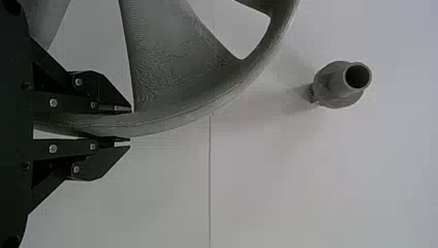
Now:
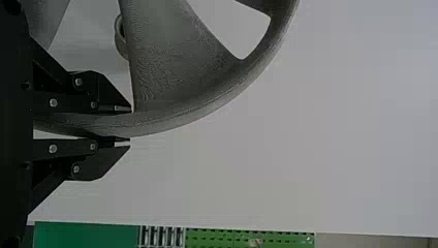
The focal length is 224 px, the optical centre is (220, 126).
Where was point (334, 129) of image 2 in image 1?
out of view
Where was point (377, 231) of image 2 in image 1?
out of view
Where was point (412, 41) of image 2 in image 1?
out of view
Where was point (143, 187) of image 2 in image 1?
[322, 221]
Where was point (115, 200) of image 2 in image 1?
[297, 236]
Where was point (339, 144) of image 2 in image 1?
out of view
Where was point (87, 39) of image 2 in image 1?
[261, 86]
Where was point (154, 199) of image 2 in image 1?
[334, 232]
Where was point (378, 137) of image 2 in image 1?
out of view
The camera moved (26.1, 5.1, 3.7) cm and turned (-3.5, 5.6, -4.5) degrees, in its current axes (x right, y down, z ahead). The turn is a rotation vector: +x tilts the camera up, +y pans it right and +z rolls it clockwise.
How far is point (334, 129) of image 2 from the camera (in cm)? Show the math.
Same point in image 1: out of view, so can't triangulate
Depth ≈ 40.9 cm
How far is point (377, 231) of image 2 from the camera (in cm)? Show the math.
Same point in image 1: out of view, so can't triangulate
Depth ≈ 42.5 cm
